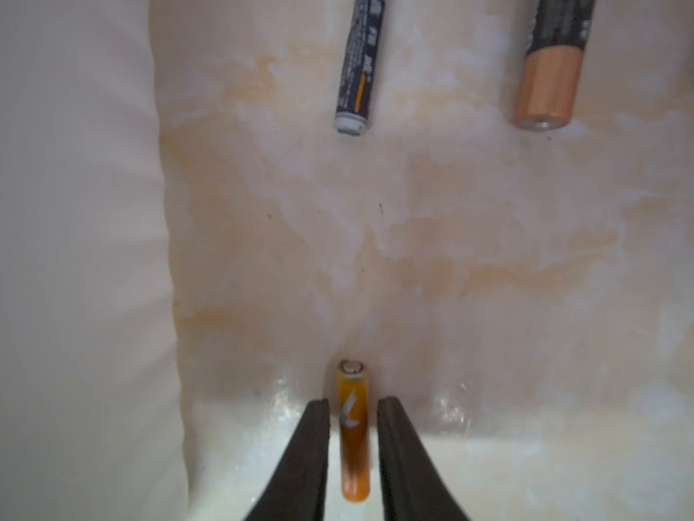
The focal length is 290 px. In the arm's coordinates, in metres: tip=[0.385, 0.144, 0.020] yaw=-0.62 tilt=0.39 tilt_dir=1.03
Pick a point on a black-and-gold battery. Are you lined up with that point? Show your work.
Black-and-gold battery: at (560, 31)
Spot straight below the gripper: (351, 422)
Offset right in the picture ≈ 0.054 m
Offset up in the picture ≈ 0.106 m
Picture right, in the arm's axes = (cos(yaw), sin(yaw)) = (cos(-0.62), sin(-0.62)) = (0.814, -0.581)
Picture up, in the arm's axes = (-sin(yaw), cos(yaw)) = (0.581, 0.814)
Move = offset right × picture right + offset up × picture up = 0.054 × (0.814, -0.581) + 0.106 × (0.581, 0.814) = (0.106, 0.055) m
Target = tip + move = (0.385, 0.144) + (0.106, 0.055) = (0.491, 0.199) m
Length of the move = √(0.106² + 0.055²) = 0.119 m
Lined up (within 0.02 m)? 0.119 ≥ 0.02, so no
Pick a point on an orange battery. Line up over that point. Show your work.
Orange battery: at (351, 375)
Spot straight below the gripper: (351, 422)
Offset right in the picture ≈ 0.000 m
Offset up in the picture ≈ 0.014 m
Picture right, in the arm's axes = (cos(yaw), sin(yaw)) = (cos(-0.62), sin(-0.62)) = (0.814, -0.581)
Picture up, in the arm's axes = (-sin(yaw), cos(yaw)) = (0.581, 0.814)
Move = offset right × picture right + offset up × picture up = 0.000 × (0.814, -0.581) + 0.014 × (0.581, 0.814) = (0.008, 0.011) m
Target = tip + move = (0.385, 0.144) + (0.008, 0.011) = (0.393, 0.155) m
Length of the move = √(0.008² + 0.011²) = 0.014 m
Lined up before moving (within 0.02 m)? 0.014 < 0.02, so yes
